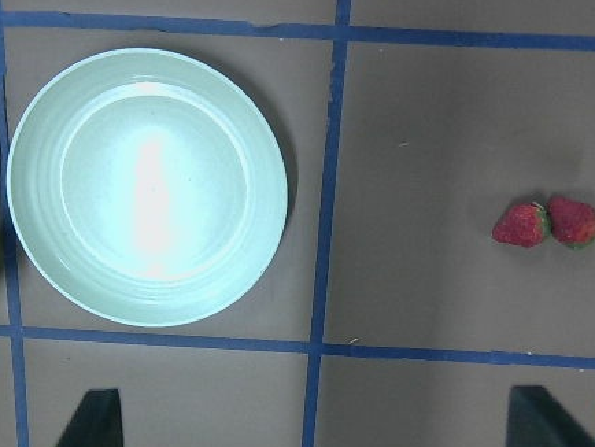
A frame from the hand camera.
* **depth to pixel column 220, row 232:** 47 centimetres
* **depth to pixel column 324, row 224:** 48 centimetres
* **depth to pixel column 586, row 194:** 48 centimetres
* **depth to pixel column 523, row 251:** 49 centimetres
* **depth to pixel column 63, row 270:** 47 centimetres
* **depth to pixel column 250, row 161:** 45 centimetres
